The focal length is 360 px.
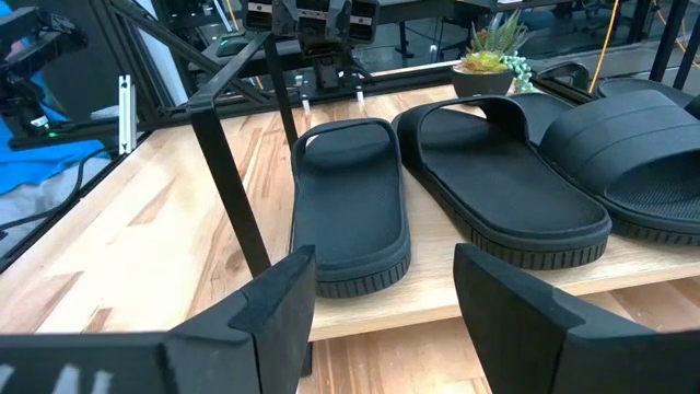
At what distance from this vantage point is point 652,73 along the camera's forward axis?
2.889 meters

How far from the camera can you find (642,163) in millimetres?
226

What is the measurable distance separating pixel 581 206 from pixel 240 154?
18.03 inches

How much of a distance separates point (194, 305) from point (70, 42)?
74.4 centimetres

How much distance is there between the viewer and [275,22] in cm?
47.5

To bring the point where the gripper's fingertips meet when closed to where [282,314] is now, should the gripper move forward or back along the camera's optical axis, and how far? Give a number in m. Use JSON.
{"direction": "back", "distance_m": 0.040}

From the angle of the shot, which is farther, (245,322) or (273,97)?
(273,97)

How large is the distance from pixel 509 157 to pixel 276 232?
23.0 centimetres

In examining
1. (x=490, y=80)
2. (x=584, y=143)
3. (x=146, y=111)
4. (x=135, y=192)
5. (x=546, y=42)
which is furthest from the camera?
(x=546, y=42)

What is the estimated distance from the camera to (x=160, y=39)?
2.043ft

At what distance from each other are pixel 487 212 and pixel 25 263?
458mm

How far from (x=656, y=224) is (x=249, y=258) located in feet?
0.801

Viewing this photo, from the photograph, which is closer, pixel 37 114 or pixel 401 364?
pixel 401 364

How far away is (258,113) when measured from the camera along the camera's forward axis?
0.703 m

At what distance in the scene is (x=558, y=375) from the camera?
0.060 meters

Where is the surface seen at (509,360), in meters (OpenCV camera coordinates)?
(0.032, 0.035, 0.075)

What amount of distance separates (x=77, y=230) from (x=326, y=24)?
1.346 feet

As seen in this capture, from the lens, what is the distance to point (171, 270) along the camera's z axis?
332mm

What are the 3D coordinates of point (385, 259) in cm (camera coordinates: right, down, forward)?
(1.7, 3.7, 21.2)

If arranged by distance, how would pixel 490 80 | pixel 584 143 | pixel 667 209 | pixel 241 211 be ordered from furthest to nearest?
pixel 490 80 > pixel 584 143 > pixel 667 209 > pixel 241 211

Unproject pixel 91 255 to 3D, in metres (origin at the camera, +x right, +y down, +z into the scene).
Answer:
(-0.279, 0.061, 0.367)

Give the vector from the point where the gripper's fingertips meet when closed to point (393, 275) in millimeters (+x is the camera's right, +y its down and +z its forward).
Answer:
(11, 29, 108)

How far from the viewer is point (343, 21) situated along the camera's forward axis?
0.497 m

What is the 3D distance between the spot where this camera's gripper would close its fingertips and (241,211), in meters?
0.099

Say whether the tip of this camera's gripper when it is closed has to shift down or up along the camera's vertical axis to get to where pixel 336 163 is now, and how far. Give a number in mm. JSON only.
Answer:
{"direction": "up", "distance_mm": 49}

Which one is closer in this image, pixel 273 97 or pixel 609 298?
pixel 609 298

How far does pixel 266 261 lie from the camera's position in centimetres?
19.5
